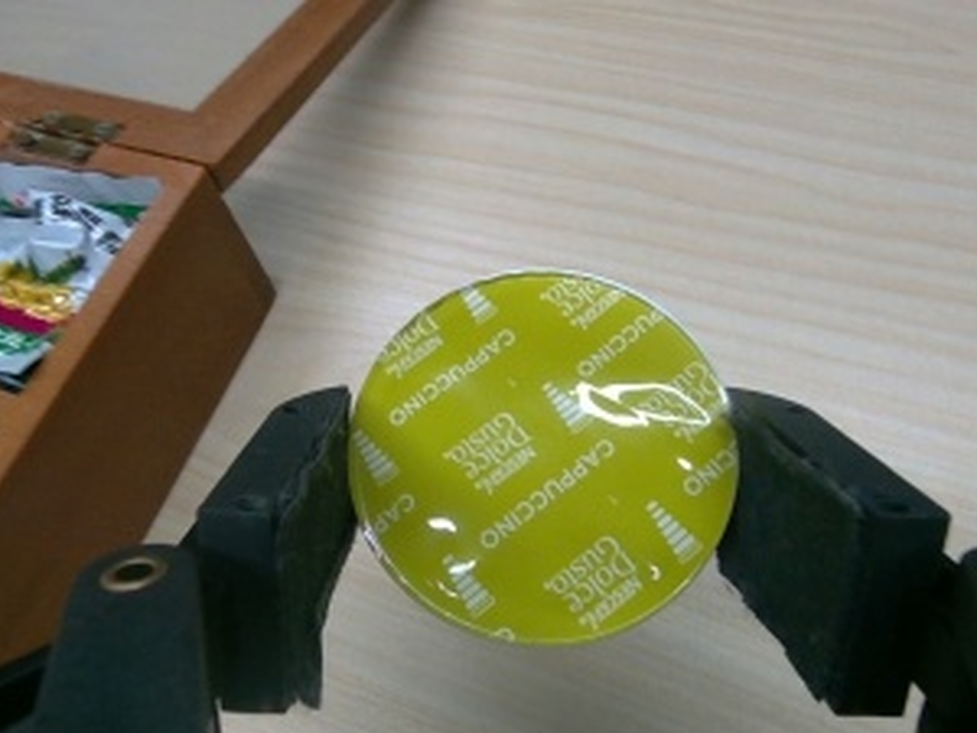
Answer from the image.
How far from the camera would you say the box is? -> 145 mm.
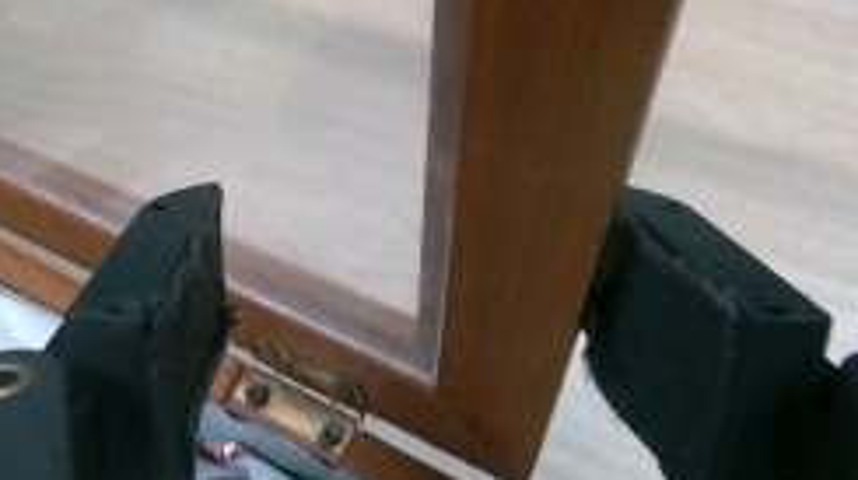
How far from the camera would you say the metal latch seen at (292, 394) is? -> 142 mm.
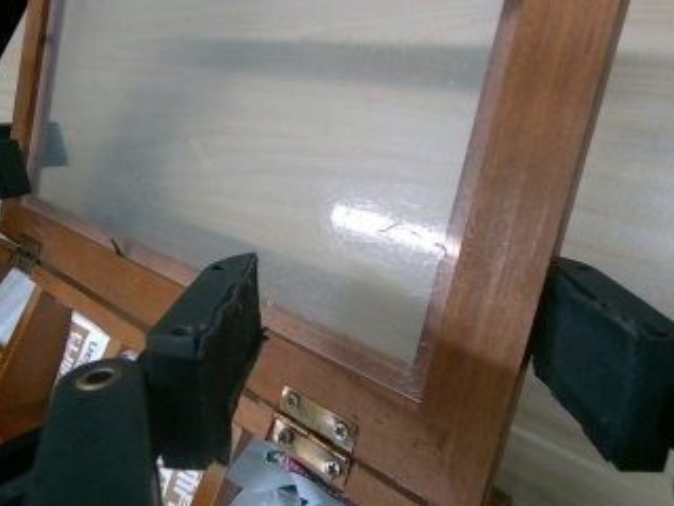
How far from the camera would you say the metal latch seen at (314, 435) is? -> 116 mm.
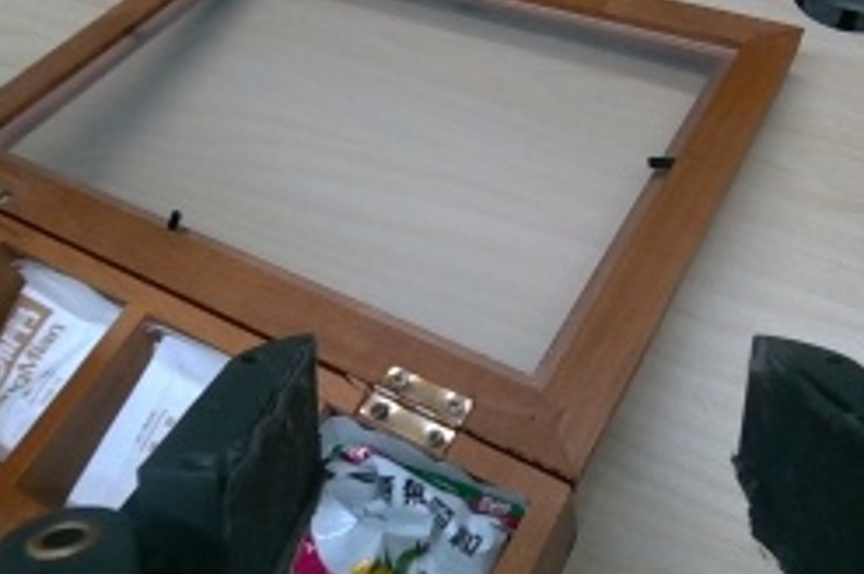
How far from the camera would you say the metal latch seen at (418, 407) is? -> 185 mm.
